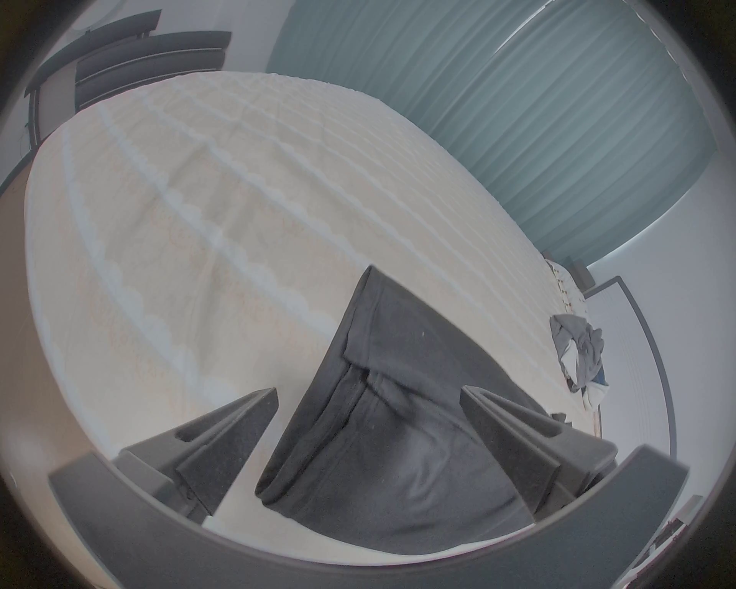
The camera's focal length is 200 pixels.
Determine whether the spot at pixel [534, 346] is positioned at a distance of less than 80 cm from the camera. Yes.
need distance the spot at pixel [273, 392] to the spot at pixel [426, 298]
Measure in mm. The real-world distance between the spot at pixel [273, 392] and the spot at pixel [426, 298] is approximately 171 mm.
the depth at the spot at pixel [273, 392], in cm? The z-distance from the camera to the spot at pixel [273, 392] is 8.7 cm.
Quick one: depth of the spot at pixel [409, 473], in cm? The estimated depth of the spot at pixel [409, 473] from the camera is 11.5 cm.
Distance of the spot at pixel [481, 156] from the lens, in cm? The distance from the camera to the spot at pixel [481, 156] is 107.9 cm.
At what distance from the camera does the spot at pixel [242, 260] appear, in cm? The distance from the camera to the spot at pixel [242, 260] is 12.8 cm.
